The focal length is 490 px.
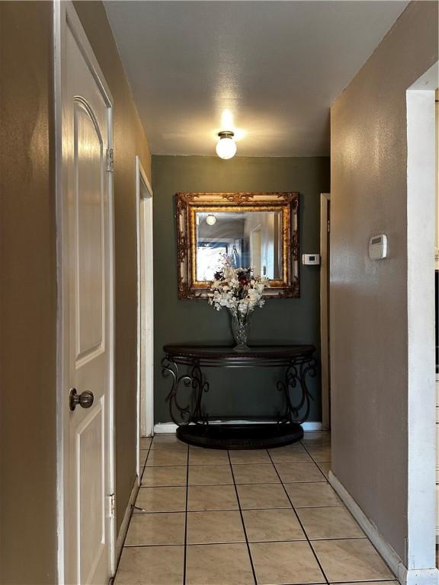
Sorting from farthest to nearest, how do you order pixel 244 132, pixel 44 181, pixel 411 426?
1. pixel 244 132
2. pixel 411 426
3. pixel 44 181

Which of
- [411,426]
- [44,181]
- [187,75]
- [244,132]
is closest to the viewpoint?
[44,181]

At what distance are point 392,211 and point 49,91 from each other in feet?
4.98

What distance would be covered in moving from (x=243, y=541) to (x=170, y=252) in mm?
2495

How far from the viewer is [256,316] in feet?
14.0

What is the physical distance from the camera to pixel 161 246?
4.25 meters

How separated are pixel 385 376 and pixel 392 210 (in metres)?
0.75

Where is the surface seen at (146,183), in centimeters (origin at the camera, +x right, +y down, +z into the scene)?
(-55, -83, 368)

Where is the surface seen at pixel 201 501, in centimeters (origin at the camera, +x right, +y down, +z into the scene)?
(-11, 124, 287)

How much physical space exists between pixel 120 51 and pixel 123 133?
0.38 m

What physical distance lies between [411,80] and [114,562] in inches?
92.7

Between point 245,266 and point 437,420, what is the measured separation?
227 centimetres

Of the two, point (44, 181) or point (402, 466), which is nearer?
point (44, 181)

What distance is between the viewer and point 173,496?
116 inches

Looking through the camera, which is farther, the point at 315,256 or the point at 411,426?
the point at 315,256

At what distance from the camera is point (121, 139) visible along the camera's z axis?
8.07 feet

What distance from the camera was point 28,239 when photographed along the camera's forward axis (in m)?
1.04

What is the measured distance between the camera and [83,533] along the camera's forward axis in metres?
1.58

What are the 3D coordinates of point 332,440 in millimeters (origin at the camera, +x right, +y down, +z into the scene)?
(719, 941, 3088)

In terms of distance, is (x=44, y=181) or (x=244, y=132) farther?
(x=244, y=132)

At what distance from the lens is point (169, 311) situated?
425 cm

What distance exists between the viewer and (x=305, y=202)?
4.29 meters

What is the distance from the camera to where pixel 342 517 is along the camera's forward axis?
2635mm
